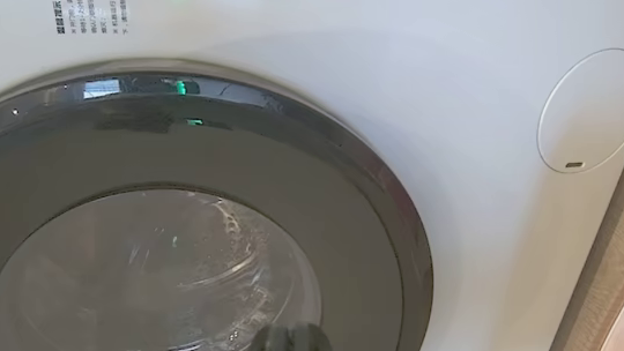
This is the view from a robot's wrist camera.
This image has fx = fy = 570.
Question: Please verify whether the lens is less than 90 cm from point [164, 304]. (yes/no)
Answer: Yes.

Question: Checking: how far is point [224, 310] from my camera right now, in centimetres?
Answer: 55.0 cm.

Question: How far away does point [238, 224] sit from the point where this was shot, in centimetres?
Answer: 50.6 cm.

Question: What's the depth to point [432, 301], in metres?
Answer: 0.539 m.

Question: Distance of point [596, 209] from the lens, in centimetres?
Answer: 57.8 cm.

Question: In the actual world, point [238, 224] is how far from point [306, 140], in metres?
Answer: 0.126 m.

